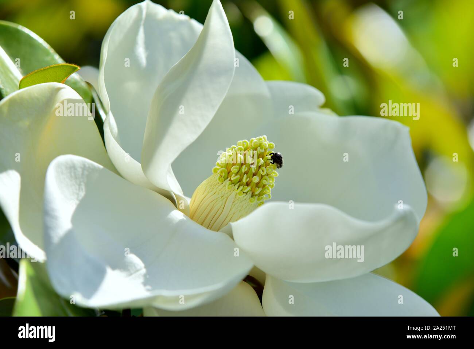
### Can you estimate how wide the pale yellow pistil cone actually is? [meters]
approximately 0.030 m

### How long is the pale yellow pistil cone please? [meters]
approximately 0.056 m

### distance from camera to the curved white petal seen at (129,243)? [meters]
approximately 0.327 m

